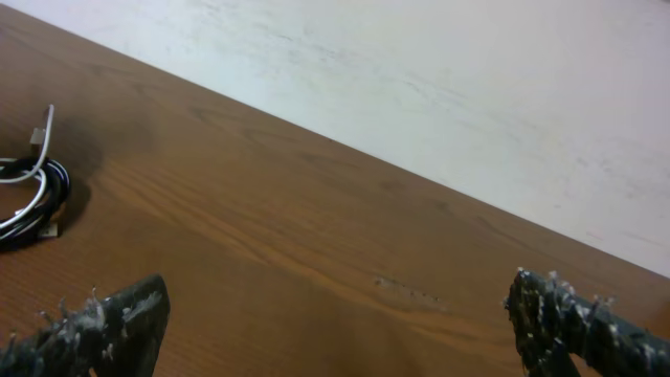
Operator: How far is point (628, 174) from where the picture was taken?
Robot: About 20.7 in.
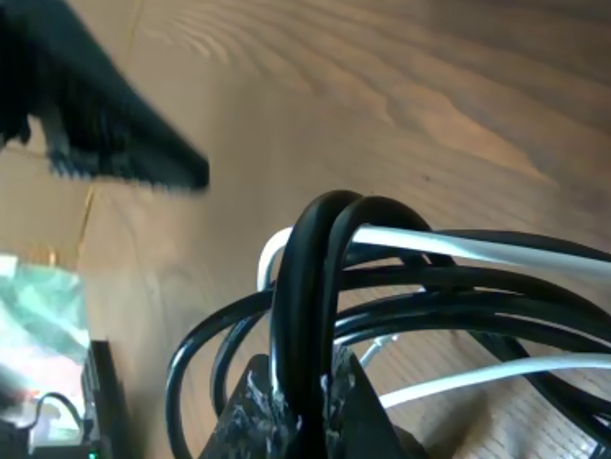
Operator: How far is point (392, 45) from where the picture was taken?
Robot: About 10.6 in.
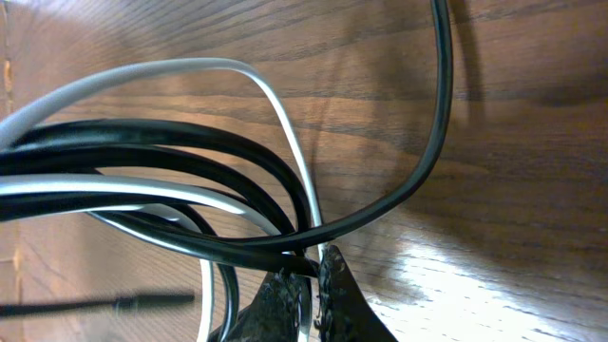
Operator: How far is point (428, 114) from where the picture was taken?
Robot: About 4.2 in.
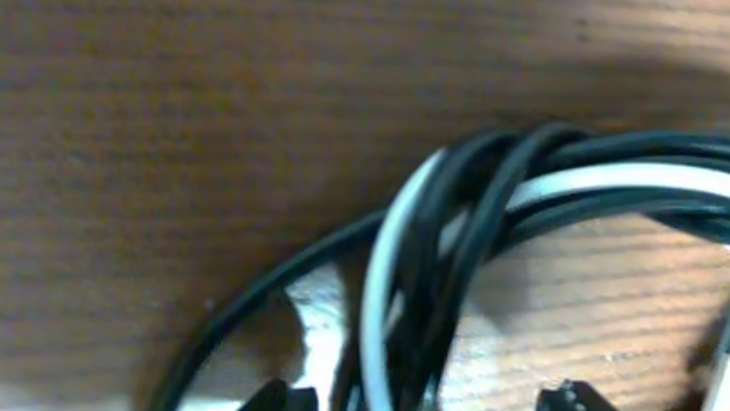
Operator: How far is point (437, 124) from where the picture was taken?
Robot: About 3.8 in.
